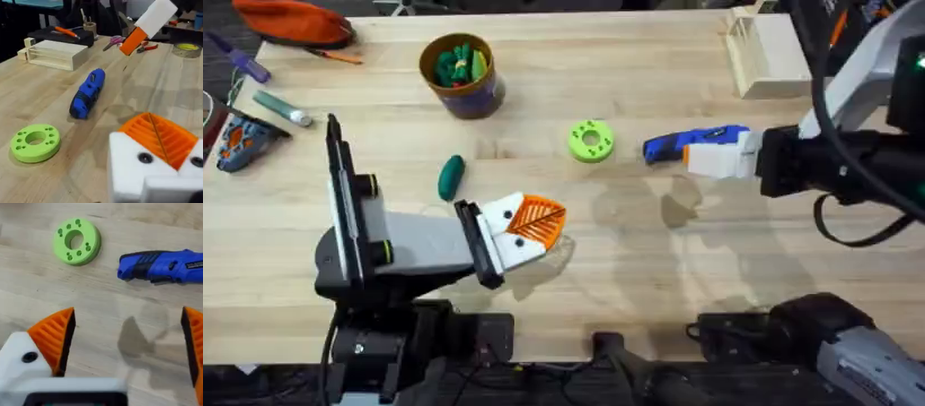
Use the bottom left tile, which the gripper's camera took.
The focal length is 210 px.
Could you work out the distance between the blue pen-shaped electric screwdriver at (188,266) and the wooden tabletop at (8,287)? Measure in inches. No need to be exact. Approx. 14 inches.
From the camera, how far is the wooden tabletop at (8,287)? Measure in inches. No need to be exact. Approx. 18 inches.
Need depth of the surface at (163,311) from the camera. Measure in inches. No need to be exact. Approx. 13 inches.
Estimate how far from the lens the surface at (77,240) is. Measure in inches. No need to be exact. Approx. 16 inches.
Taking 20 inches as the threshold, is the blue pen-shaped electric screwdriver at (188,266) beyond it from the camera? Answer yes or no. No.
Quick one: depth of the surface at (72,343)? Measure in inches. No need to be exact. Approx. 15 inches.
